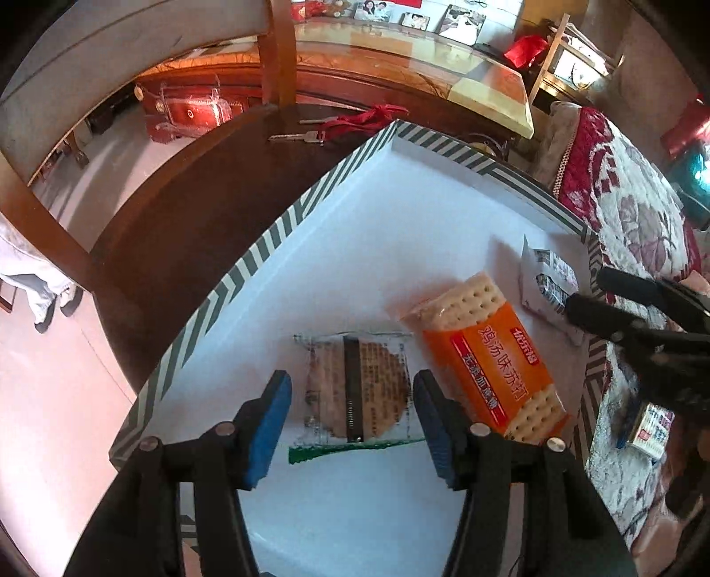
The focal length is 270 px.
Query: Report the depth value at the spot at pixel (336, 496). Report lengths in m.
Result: 0.115 m
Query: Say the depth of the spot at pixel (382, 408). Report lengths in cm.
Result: 11.4 cm
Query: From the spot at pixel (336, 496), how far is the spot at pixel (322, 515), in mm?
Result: 13 mm
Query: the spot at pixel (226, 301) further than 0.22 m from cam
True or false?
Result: false
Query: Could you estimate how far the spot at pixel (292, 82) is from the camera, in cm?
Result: 25.6 cm
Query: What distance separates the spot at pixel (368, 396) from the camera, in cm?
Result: 11.6 cm
